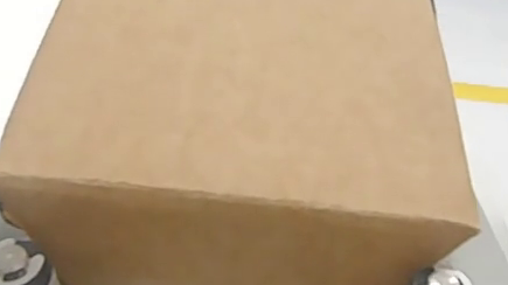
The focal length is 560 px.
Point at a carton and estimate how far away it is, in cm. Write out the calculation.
Position in the image: (236, 102)
Edge pixels: (4, 129), (470, 181)
Apparent size = √((470 - 4)² + (181 - 129)²) = 469 px
Real size ≈ 7.3 cm
Distance = focal length · real size / apparent size = 560 · 7.3 / 469 = 8.7 cm
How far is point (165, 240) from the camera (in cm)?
9.3
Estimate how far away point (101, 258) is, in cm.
9.9
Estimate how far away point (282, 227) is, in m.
0.087
